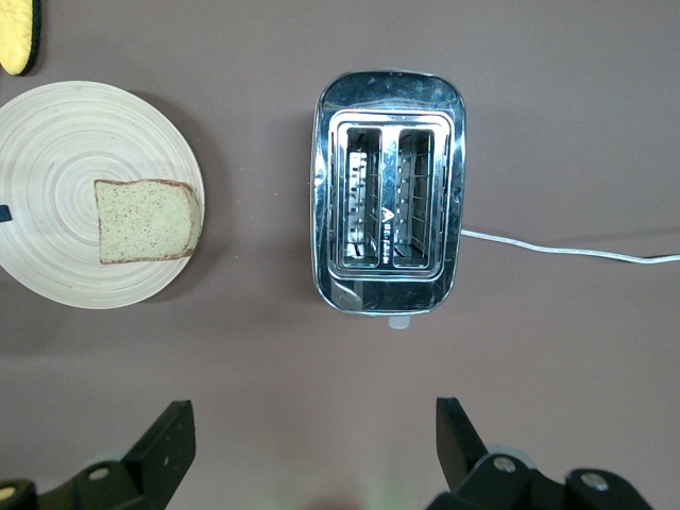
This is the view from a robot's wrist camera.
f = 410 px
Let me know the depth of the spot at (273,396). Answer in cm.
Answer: 64.6
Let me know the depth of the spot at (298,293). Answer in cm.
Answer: 61.8
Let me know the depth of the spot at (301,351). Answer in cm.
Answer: 63.3
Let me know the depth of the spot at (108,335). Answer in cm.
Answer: 62.9
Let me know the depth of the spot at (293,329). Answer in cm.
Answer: 62.8
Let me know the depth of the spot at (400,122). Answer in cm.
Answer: 40.3
